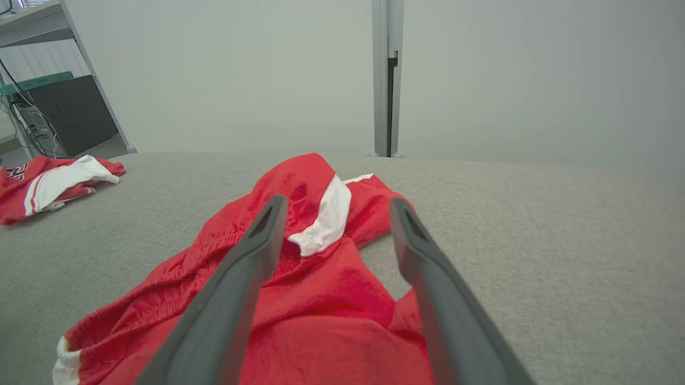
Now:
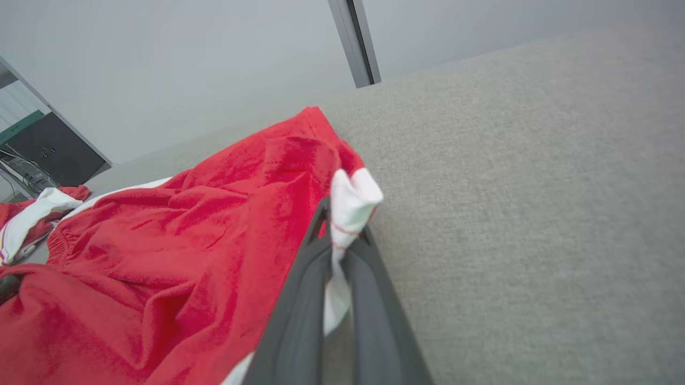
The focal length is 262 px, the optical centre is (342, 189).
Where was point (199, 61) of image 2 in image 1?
[250, 88]
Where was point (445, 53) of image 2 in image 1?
[456, 146]
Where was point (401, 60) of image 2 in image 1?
[419, 141]
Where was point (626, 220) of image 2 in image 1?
[559, 314]
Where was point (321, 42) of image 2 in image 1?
[358, 107]
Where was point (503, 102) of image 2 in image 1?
[494, 208]
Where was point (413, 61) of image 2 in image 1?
[428, 145]
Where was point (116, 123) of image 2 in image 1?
[151, 112]
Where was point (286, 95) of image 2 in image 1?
[313, 138]
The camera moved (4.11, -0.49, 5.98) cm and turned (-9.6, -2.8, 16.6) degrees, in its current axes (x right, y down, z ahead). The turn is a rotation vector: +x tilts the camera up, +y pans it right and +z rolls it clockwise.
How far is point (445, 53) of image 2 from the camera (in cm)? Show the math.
In image 1: (456, 146)
Lens distortion: small
Corrected for the turn = (456, 146) rotated by (9.6, 2.8, -16.6) degrees = (453, 62)
Parallax in y = 62 - 53 = 9 px, too small to triangulate
Estimated depth: about 55.7 cm
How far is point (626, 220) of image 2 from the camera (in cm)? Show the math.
In image 1: (559, 314)
Lens distortion: too large to triangulate
Estimated depth: about 11.9 cm
